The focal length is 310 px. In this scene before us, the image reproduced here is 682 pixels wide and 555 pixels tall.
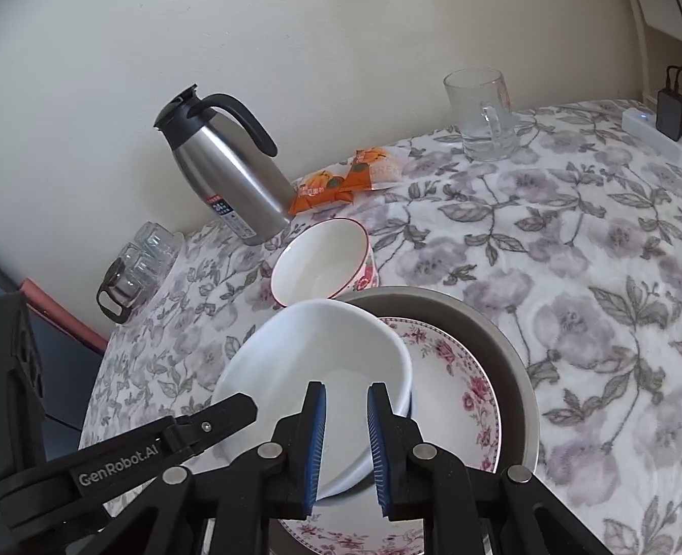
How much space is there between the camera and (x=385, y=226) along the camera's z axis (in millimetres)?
382

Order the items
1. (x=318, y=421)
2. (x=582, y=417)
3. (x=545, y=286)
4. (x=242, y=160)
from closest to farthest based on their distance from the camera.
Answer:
(x=318, y=421), (x=582, y=417), (x=545, y=286), (x=242, y=160)

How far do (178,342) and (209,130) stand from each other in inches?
13.01

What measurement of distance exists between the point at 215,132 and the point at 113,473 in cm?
44.1

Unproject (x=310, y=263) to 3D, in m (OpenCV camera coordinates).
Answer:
(-0.036, -0.017, 0.369)

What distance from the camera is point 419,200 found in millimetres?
368

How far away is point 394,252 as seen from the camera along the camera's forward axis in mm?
354

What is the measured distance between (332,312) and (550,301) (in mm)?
194

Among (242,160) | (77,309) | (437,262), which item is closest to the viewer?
(437,262)

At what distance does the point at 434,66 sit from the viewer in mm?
419

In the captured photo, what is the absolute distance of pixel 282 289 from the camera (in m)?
0.332

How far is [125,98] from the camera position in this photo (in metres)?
0.454

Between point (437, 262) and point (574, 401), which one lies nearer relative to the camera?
point (574, 401)

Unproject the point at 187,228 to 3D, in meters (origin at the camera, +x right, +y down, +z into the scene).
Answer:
(-0.396, -0.134, 0.738)

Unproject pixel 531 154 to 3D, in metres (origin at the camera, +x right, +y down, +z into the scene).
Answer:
(0.254, -0.173, 0.342)

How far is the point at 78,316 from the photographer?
3.873 feet

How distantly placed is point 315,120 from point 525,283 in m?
0.450

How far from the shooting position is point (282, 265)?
34.8 cm

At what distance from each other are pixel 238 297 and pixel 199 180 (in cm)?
19.0

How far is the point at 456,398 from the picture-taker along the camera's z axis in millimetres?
195

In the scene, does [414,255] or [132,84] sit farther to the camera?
[132,84]

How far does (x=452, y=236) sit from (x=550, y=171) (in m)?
0.164

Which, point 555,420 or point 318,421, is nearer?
point 318,421
